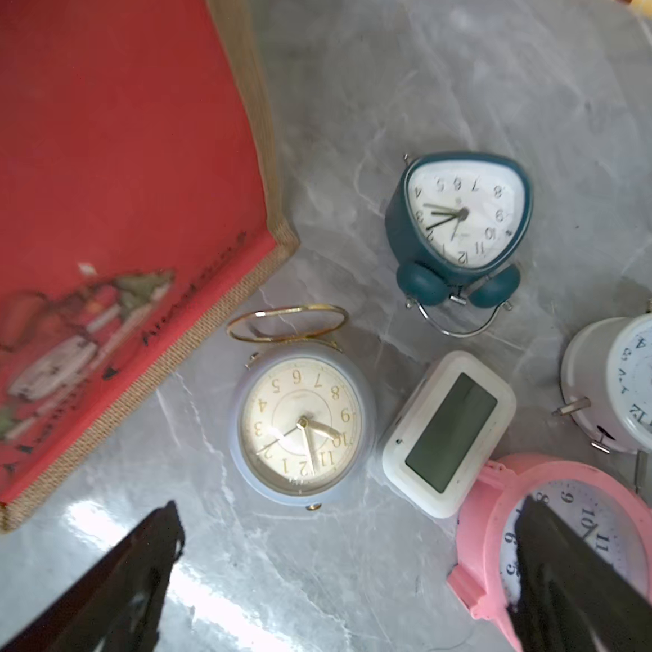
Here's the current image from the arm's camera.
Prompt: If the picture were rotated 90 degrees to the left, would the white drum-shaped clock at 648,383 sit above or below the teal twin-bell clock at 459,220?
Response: Above

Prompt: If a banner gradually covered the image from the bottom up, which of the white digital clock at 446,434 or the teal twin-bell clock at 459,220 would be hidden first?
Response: The white digital clock

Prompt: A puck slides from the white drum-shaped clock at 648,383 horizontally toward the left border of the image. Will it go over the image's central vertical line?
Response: Yes

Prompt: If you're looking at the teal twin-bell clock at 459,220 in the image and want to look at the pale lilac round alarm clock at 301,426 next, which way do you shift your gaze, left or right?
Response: Left

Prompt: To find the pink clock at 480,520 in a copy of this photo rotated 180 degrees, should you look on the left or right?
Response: Left

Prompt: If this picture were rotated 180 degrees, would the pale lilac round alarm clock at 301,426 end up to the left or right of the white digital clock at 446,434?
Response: Right

